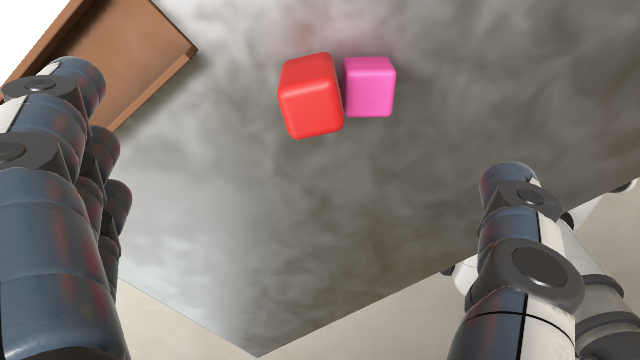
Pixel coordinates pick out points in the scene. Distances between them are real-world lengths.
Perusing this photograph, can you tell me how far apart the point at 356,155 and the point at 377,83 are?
12.3cm

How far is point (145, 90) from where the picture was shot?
371 millimetres

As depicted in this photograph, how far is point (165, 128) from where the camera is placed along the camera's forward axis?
1.422 ft

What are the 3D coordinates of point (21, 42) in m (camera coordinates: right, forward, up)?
(-0.305, 0.374, 0.140)

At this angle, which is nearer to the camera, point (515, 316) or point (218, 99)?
point (515, 316)

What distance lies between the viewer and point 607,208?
1645 mm

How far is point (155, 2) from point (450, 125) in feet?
1.127

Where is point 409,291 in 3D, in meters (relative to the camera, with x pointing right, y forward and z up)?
(0.479, 1.960, -0.597)

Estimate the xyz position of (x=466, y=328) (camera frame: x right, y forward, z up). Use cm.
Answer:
(3.2, 7.9, -3.2)

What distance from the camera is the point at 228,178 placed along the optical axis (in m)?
0.477

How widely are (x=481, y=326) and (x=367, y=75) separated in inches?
11.94

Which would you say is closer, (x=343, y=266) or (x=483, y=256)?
(x=483, y=256)

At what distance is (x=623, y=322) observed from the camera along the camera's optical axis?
67.7 centimetres

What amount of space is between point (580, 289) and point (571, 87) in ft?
1.372

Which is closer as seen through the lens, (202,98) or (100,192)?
(100,192)

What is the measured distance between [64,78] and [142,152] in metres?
0.385

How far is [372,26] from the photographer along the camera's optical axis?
371mm

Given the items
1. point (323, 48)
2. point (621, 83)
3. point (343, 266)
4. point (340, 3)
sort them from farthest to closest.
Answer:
point (343, 266)
point (621, 83)
point (323, 48)
point (340, 3)

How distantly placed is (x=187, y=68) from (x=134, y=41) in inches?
2.14

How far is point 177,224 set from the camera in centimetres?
52.1

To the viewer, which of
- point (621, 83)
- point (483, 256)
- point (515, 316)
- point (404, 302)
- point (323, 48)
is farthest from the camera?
point (404, 302)

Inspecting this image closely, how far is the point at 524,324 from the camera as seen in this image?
0.243 feet

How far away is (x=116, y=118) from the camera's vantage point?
388 mm
